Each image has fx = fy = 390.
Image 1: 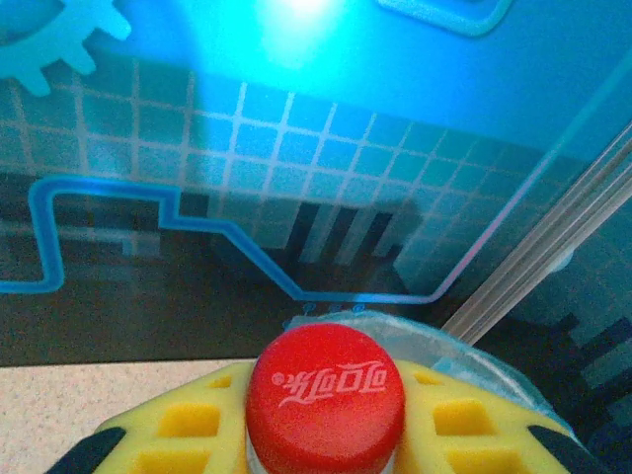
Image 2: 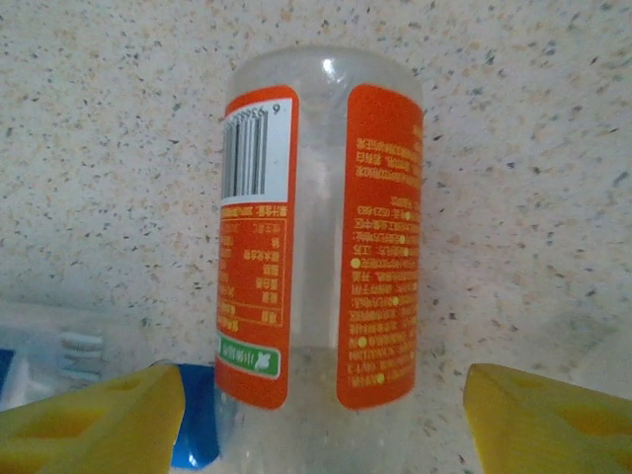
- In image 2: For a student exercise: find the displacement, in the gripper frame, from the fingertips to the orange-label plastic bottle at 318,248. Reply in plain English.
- The three-part move needed to put the fingertips on the orange-label plastic bottle at 318,248 is 0.1 centimeters to the left, 3.2 centimeters up and 0.9 centimeters forward.
